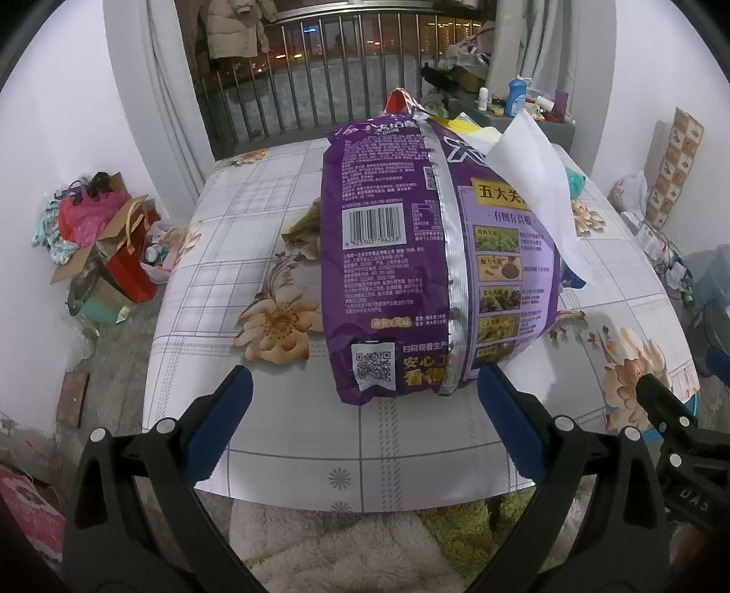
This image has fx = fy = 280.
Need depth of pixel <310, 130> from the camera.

Around 207 centimeters

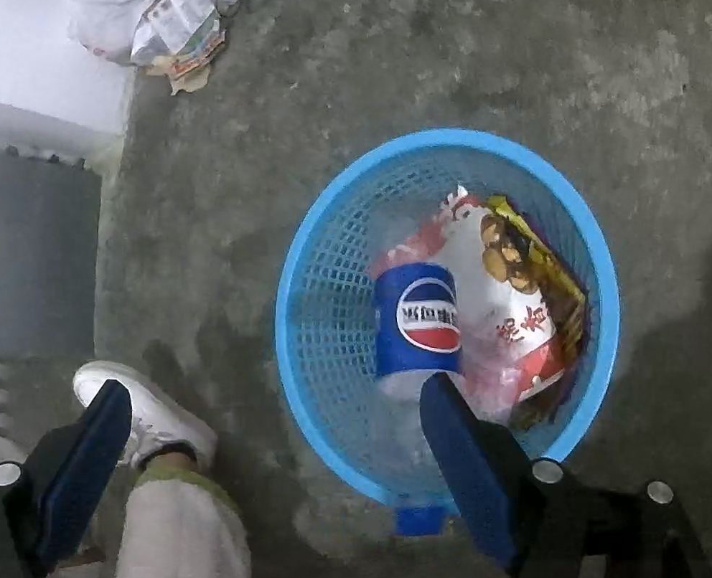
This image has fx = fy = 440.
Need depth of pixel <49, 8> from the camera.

Around 84 centimeters

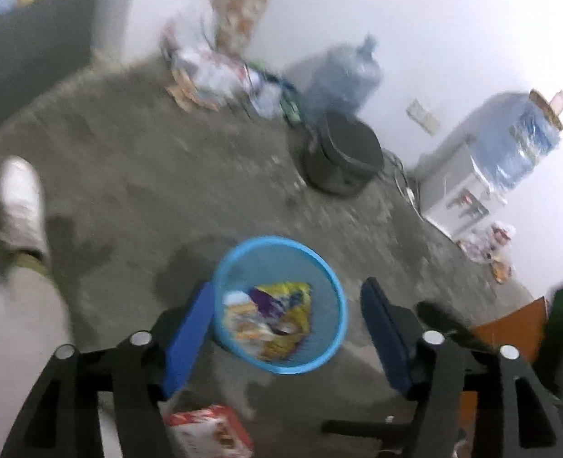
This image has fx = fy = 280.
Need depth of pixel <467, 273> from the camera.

Around 114 centimeters

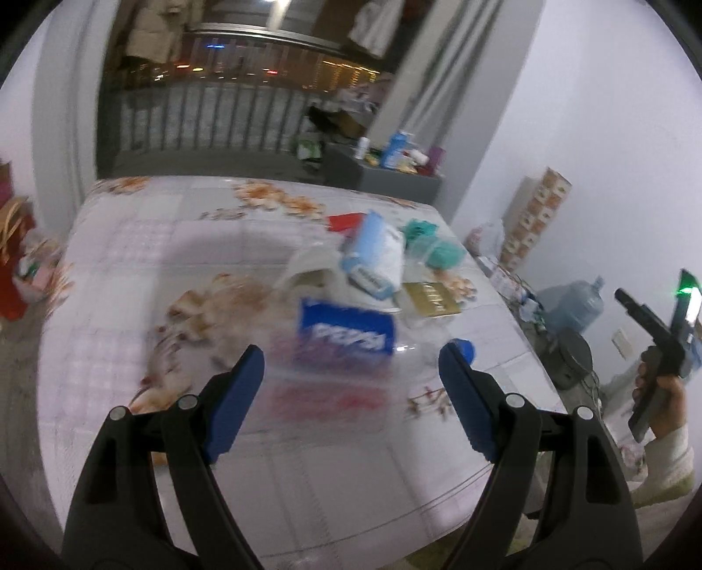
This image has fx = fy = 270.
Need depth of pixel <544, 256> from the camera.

Around 145 centimeters

